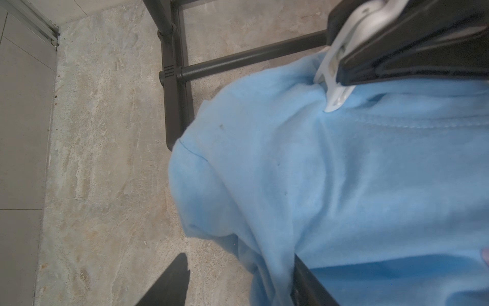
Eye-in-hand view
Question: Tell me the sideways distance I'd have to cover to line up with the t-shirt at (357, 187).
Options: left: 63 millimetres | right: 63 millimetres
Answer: right: 63 millimetres

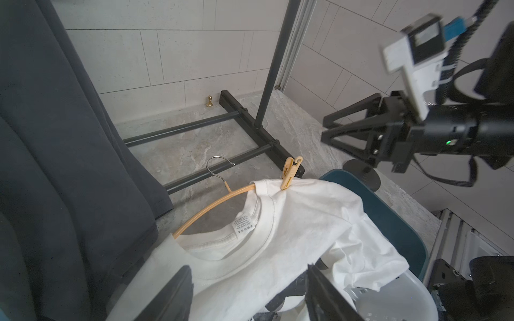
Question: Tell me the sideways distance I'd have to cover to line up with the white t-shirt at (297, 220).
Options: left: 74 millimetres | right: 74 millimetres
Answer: right: 74 millimetres

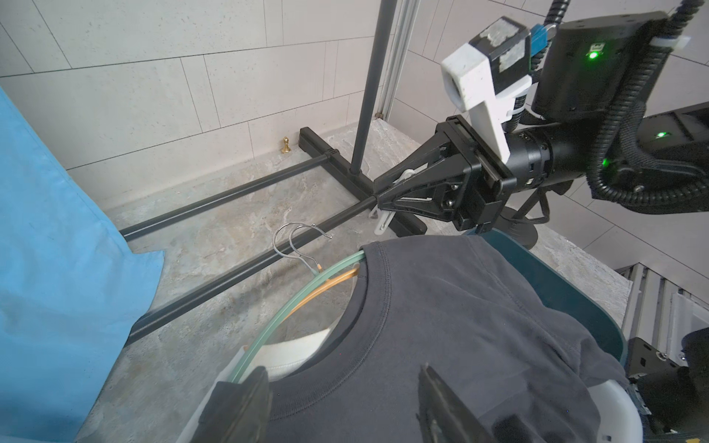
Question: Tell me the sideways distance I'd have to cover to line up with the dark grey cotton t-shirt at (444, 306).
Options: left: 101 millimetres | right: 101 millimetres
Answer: right: 101 millimetres

